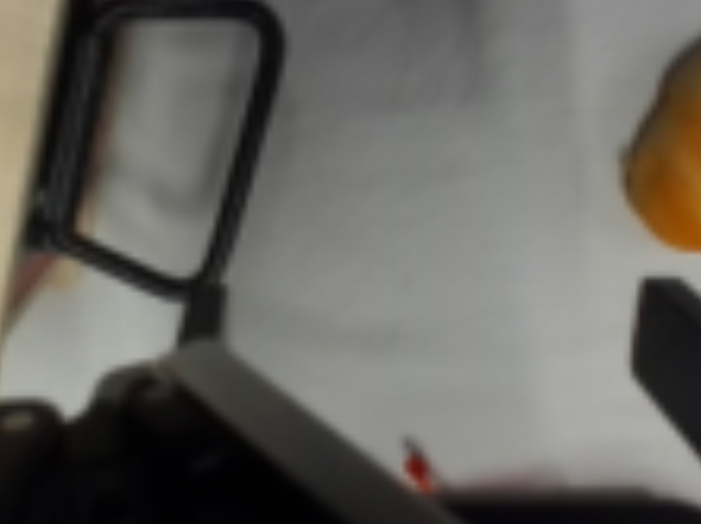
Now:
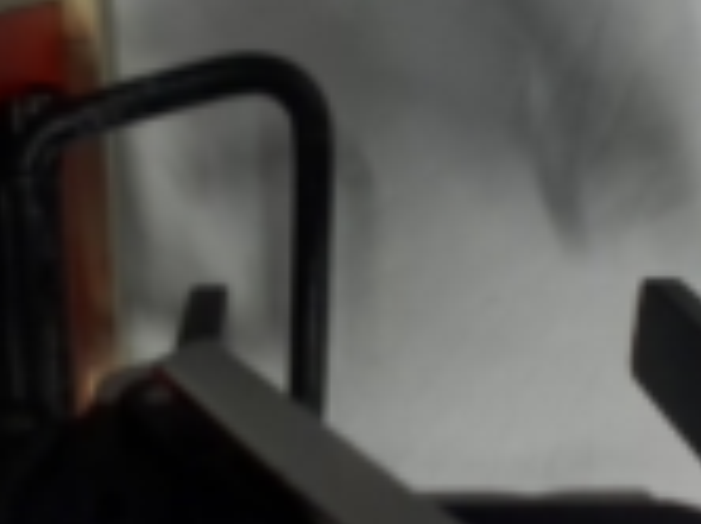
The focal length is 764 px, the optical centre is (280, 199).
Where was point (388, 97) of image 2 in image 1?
[319, 59]
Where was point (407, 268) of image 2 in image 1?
[305, 177]
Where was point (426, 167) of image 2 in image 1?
[333, 111]
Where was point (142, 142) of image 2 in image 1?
[149, 49]
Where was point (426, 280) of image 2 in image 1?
[316, 188]
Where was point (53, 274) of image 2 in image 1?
[96, 101]
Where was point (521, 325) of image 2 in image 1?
[370, 232]
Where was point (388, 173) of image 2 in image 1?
[307, 109]
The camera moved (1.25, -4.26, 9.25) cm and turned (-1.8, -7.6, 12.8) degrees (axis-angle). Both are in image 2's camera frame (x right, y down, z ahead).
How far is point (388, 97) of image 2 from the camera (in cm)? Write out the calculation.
Same point in image 1: (319, 59)
Lens distortion: small
Corrected for the turn = (319, 59) rotated by (1.8, 7.6, -12.8) degrees = (386, 16)
Parallax in y = 16 - 97 = -81 px
Pixels from centre = 16 - 199 = -183 px
Depth = (focal length * move down - pixels from centre * move ahead) / parallax = (764 * (-4.26) - (-183) * 9.25) / (-81) = (-3254.64 - (-1692.75)) / (-81) = -1561.89 / (-81) = 19.3 cm
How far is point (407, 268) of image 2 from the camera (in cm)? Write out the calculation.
Same point in image 1: (305, 177)
Lens distortion: small
Corrected for the turn = (305, 177) rotated by (1.8, 7.6, -12.8) degrees = (398, 136)
Parallax in y = 136 - 268 = -132 px
Pixels from centre = 136 - 199 = -63 px
Depth = (focal length * move down - pixels from centre * move ahead) / parallax = (764 * (-4.26) - (-63) * 9.25) / (-132) = (-3254.64 - (-582.75)) / (-132) = -2671.89 / (-132) = 20.2 cm
